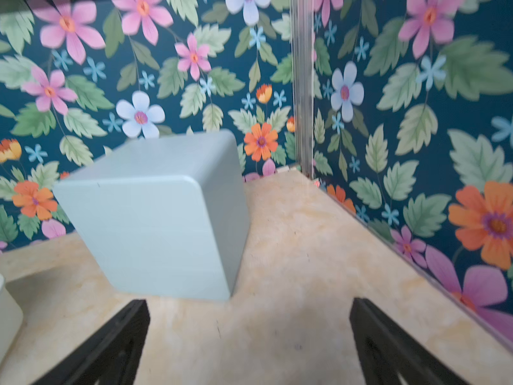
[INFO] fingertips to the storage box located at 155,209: 14.5 cm
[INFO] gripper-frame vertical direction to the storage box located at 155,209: down
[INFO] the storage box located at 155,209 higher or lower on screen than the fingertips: higher
